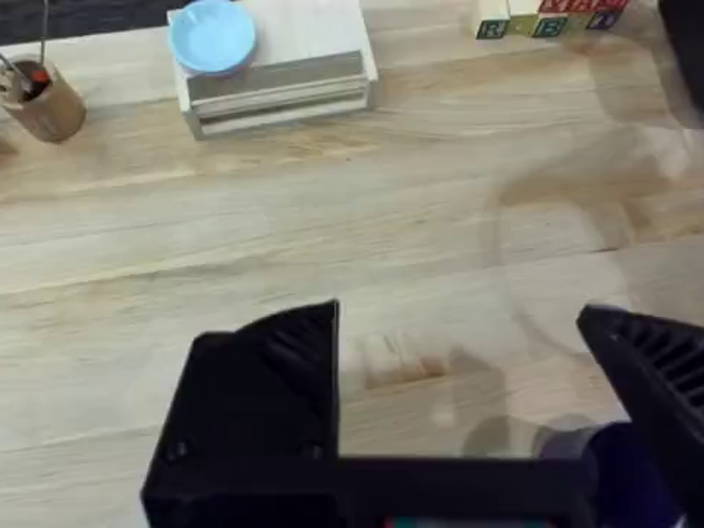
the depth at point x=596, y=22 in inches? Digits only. 22.6
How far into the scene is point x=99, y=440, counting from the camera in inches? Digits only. 17.7
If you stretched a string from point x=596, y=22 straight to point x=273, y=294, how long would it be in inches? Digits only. 17.5
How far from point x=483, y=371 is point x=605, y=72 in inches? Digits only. 13.7
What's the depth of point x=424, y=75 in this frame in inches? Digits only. 22.2
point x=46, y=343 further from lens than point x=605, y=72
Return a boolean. false
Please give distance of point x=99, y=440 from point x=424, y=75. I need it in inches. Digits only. 18.4
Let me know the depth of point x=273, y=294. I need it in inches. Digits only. 19.4
